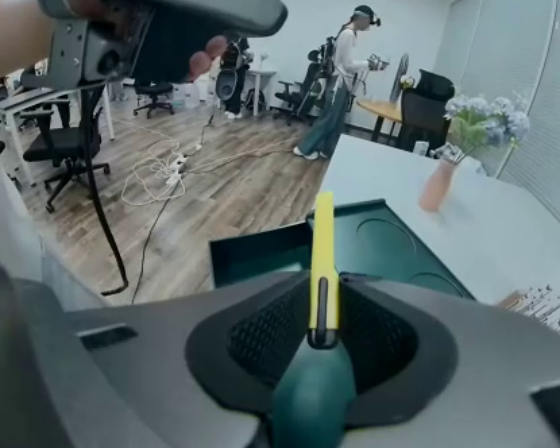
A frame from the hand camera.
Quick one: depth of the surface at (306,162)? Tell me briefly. Approximately 2235 mm.
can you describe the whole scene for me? a gripper is in the foreground with a yellow strip-like object between its jaws, above a dark green tray or case on a white table. a vase of pale blue flowers also stands on the table. behind it is an office-like room with a wood-look floor, black chairs, loose cables and a person standing by a round wooden table wearing gear on their head.
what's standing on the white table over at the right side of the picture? it's a pinkish vase with pale blue flowers in it.
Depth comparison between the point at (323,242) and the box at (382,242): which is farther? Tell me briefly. Looks like the box.
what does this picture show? a close-up of a gripper by a white table in a room with office chairs, cables on the floor and people wearing equipment in the background.
